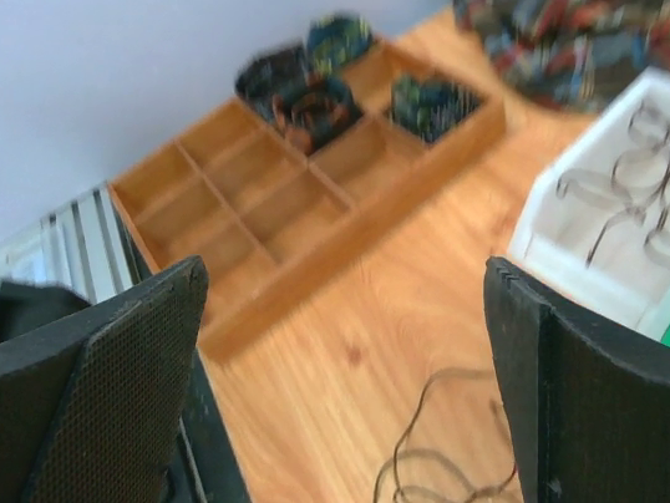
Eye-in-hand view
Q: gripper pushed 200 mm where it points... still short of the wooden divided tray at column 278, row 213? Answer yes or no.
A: yes
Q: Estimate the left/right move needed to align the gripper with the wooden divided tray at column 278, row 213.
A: 81 mm to the left
